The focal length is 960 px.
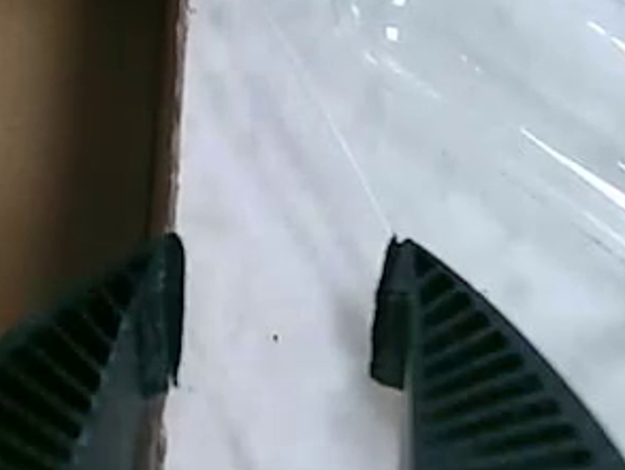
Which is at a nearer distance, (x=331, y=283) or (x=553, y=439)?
(x=553, y=439)

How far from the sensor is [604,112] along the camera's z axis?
0.225 metres

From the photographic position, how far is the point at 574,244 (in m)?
0.210

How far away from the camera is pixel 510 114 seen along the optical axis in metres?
0.221

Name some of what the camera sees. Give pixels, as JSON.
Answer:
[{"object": "clear bottle", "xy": [572, 99]}]

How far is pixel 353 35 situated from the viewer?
0.223m

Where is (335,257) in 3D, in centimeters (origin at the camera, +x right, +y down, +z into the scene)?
(0.5, 0.5, 20.1)

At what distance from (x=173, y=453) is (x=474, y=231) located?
3.07 inches

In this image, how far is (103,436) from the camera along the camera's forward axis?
103 mm

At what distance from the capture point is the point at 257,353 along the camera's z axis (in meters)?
0.192

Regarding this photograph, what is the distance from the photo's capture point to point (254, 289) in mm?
197

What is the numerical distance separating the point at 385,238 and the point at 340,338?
2.4 cm

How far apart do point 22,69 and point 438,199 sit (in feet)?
0.313

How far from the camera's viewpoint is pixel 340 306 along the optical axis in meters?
0.198

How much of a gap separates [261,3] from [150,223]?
0.064 metres

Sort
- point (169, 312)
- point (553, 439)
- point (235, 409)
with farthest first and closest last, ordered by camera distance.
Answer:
point (235, 409) > point (169, 312) > point (553, 439)

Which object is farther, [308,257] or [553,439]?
[308,257]

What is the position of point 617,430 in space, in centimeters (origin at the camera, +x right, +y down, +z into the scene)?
(5.9, 3.8, 19.6)
